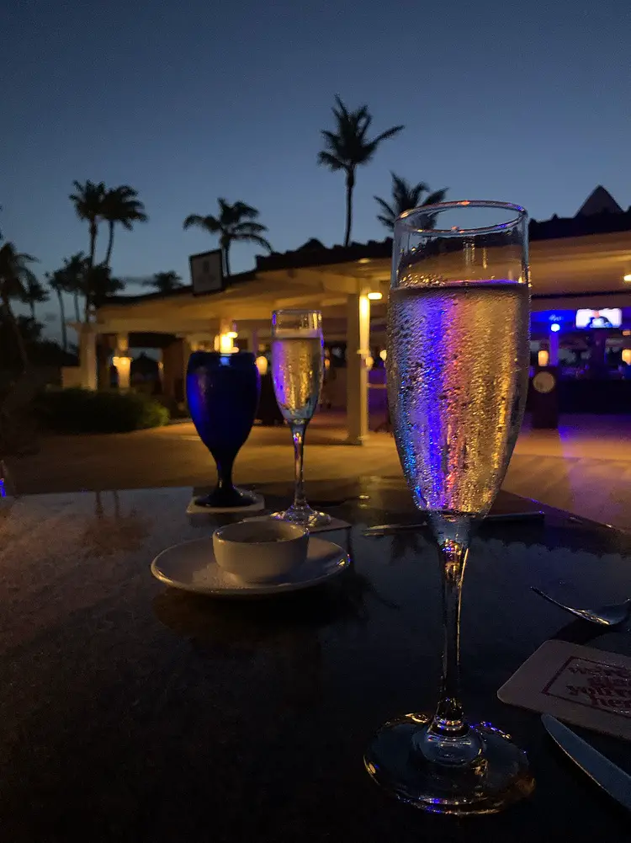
Operator: Can you tell how far the smaller champagne flute at (298, 392) is from the camera?
Robot: 90.8 centimetres
Operator: The spot at pixel (430, 418) or the blue goblet at (223, 413): which one is farther away from the camera?
Robot: The blue goblet at (223, 413)
Operator: From the camera, how far is the white saucer at (223, 584)?
Robot: 62.2 centimetres
Operator: Depth check: which is nearer the camera, the spot at pixel (283, 331) or the spot at pixel (336, 701)?
Robot: The spot at pixel (336, 701)
Operator: Now find how far the smaller champagne flute at (298, 392) is from the white saucer at (223, 584).
Robot: 32.4 centimetres
